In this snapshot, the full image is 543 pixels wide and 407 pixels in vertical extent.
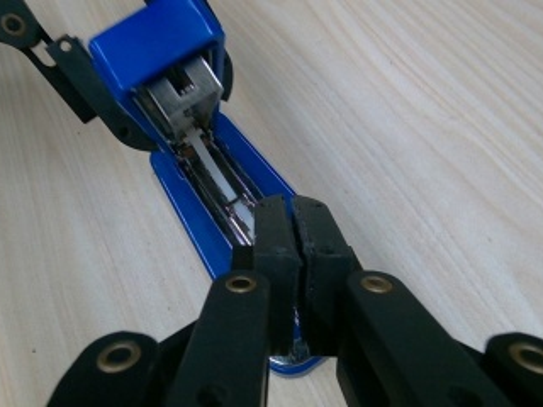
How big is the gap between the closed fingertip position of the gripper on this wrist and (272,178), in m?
0.073

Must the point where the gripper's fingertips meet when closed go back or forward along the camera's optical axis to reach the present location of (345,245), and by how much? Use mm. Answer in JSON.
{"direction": "back", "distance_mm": 31}

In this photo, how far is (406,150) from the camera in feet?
0.631

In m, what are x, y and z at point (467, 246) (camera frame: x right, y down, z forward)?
(0.090, 0.020, 0.172)

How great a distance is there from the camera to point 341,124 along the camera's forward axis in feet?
0.661

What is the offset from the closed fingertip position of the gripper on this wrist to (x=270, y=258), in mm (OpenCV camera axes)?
(-4, 5, -36)

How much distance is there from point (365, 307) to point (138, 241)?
0.151m

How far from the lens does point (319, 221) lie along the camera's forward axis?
91 millimetres

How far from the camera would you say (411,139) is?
0.637 ft

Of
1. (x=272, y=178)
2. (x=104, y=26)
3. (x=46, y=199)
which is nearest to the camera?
(x=272, y=178)

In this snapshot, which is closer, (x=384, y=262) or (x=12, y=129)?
(x=384, y=262)

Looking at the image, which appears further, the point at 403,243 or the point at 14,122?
the point at 14,122

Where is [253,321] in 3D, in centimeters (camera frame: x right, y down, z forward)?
(-0.3, 1.9, 6.1)

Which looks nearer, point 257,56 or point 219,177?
point 219,177

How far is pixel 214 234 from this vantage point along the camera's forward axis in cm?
17.4

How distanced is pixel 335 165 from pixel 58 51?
0.134 meters

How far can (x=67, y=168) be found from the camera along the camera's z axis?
210 millimetres

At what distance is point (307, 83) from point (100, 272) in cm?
15.3

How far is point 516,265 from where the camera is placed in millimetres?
167

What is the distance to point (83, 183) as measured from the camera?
0.672 feet

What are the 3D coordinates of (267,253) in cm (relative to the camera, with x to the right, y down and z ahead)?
(-0.1, 1.0, 7.7)

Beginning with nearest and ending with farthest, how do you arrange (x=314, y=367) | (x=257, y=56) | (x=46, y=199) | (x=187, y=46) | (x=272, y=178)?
1. (x=187, y=46)
2. (x=314, y=367)
3. (x=272, y=178)
4. (x=46, y=199)
5. (x=257, y=56)

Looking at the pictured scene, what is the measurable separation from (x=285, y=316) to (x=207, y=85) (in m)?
0.071

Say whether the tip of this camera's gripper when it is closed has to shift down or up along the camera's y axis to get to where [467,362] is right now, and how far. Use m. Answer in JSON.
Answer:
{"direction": "down", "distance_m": 0.016}

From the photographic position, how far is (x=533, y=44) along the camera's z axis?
0.207 m

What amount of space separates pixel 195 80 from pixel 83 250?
0.416 feet

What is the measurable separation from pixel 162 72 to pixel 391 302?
0.283 feet
